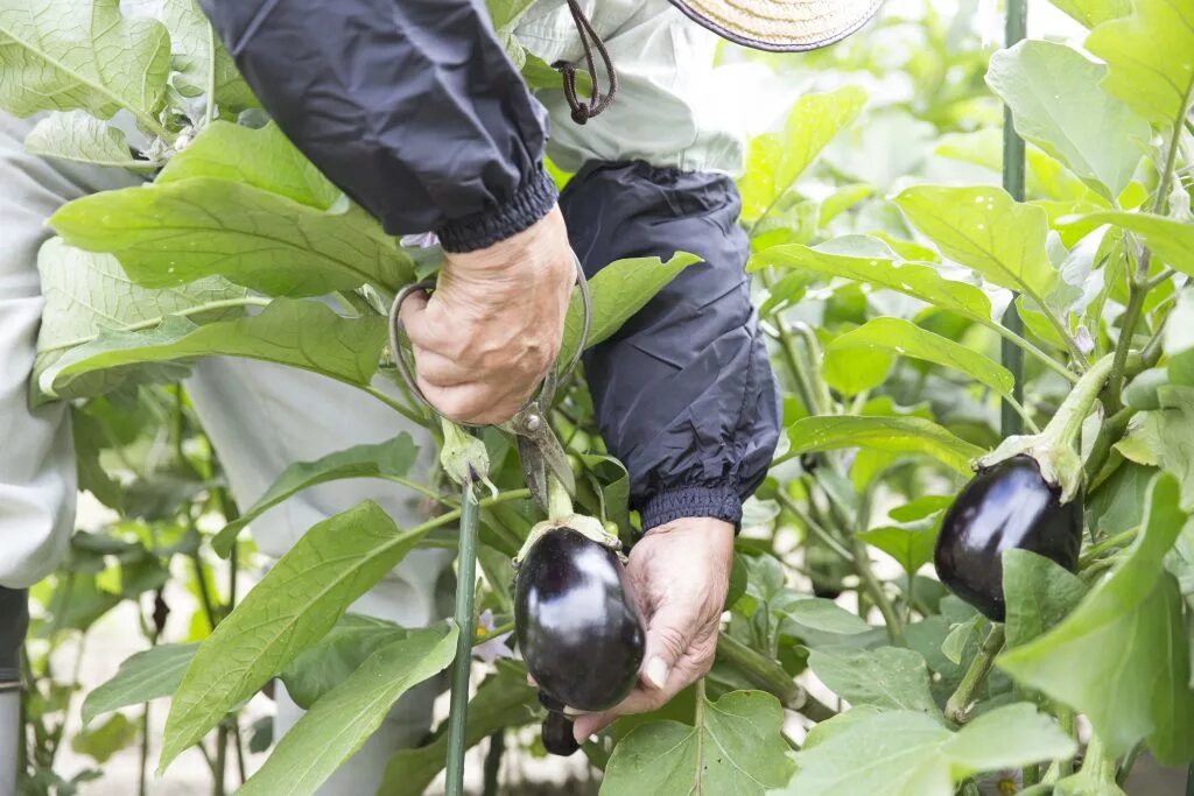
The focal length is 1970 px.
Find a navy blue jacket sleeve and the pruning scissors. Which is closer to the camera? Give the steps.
Navy blue jacket sleeve: pixel (679, 342), depth ≈ 132.0 cm
Pruning scissors: pixel (531, 411), depth ≈ 118.1 cm
Comparison: 118.1 < 132.0
Closer: pruning scissors
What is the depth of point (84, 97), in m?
1.187
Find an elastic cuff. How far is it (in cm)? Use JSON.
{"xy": [501, 217], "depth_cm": 108.6}
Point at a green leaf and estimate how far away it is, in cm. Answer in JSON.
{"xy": [233, 238], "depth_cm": 110.0}
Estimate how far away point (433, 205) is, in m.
1.059
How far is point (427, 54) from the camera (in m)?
1.034
